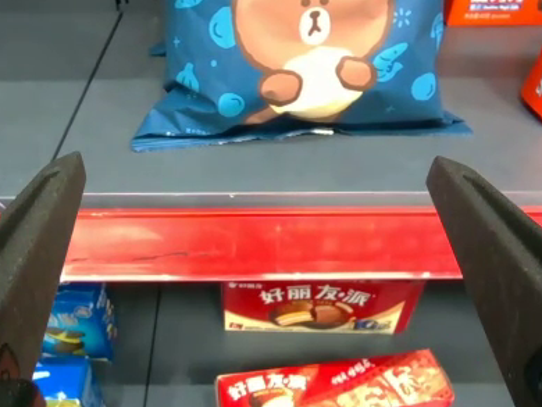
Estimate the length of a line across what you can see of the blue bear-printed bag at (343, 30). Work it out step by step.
Actual size ≈ 15.6 cm
Edges: (165, 41), (444, 25)
Size in pixels = √((444 − 165)² + (41 − 25)²) = 279 px
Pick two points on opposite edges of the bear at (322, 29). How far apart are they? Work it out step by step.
Actual size ≈ 8.1 cm
Edges: (235, 29), (388, 29)
Size in pixels = 388 − 235 = 153 px
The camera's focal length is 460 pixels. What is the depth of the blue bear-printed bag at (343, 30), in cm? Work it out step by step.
Depth = focal length × actual size / size in pixels = 460 × 15.6 / 279 = 25.7 cm
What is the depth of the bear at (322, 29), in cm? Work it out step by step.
Depth = focal length × actual size / size in pixels = 460 × 8.1 / 153 = 24.4 cm
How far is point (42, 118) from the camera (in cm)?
30.4
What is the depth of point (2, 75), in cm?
35.4
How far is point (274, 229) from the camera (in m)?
0.237
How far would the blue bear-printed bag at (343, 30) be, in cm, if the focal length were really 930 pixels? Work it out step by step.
Depth = focal length × actual size / size in pixels = 930 × 15.6 / 279 = 52.0 cm
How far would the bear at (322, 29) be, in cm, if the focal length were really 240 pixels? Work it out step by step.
Depth = focal length × actual size / size in pixels = 240 × 8.1 / 153 = 12.7 cm
